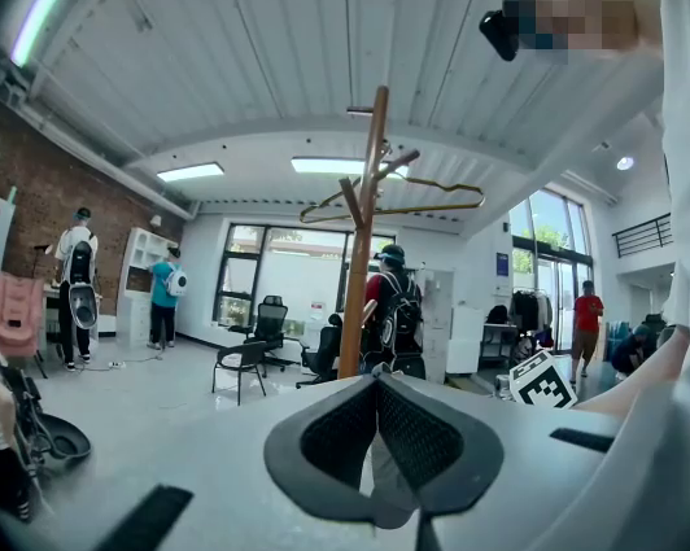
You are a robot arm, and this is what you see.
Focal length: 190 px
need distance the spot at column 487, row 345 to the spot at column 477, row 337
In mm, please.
638 mm
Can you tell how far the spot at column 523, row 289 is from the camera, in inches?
126.1 in
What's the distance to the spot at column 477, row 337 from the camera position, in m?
2.534 m
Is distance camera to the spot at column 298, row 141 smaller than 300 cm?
yes
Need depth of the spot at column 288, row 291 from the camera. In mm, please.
3664 mm
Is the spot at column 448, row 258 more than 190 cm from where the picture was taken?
yes
